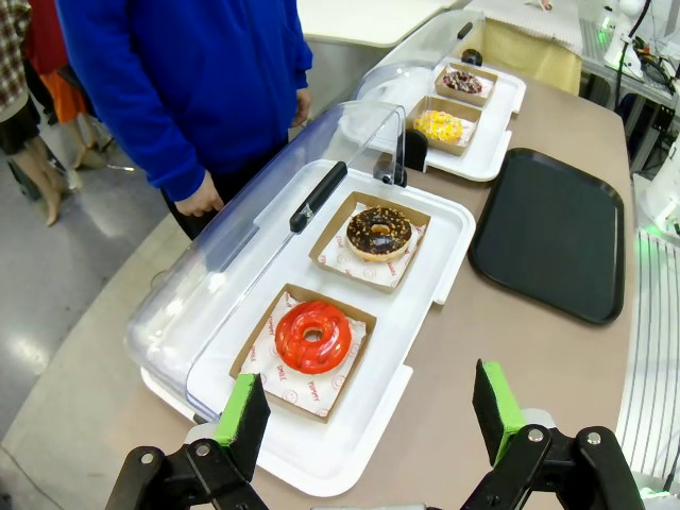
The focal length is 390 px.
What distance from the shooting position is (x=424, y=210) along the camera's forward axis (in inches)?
23.33

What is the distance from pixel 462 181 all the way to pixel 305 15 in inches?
39.82

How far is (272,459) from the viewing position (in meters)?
0.376

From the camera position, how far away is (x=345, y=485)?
1.166 ft

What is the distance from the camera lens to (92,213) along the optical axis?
204.0 centimetres

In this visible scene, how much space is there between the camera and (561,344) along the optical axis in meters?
0.458

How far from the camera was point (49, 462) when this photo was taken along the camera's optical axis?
118.8cm

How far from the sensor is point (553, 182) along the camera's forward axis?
2.114 ft

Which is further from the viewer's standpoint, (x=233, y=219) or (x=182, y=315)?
(x=233, y=219)

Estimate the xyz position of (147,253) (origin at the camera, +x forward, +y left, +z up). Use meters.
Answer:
(1.824, 0.997, 0.039)

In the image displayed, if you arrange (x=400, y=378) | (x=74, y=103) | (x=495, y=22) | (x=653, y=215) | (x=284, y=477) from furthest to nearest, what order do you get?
1. (x=74, y=103)
2. (x=495, y=22)
3. (x=653, y=215)
4. (x=400, y=378)
5. (x=284, y=477)

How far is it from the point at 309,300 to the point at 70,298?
1846mm

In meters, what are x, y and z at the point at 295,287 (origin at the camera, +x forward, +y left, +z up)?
(0.494, 0.057, -0.034)

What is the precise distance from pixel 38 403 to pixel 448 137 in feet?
6.582

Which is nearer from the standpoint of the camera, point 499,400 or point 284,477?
point 499,400

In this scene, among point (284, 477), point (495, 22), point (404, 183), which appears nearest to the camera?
point (284, 477)

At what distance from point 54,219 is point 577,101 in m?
2.772

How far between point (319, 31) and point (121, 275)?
1.484 m

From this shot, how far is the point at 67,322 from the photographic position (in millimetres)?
1606

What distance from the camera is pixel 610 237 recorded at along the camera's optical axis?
0.565 meters

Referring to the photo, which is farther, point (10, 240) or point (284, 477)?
point (10, 240)

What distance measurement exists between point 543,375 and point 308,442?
1.003 feet

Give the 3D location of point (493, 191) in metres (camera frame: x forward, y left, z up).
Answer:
(0.619, -0.263, 0.119)
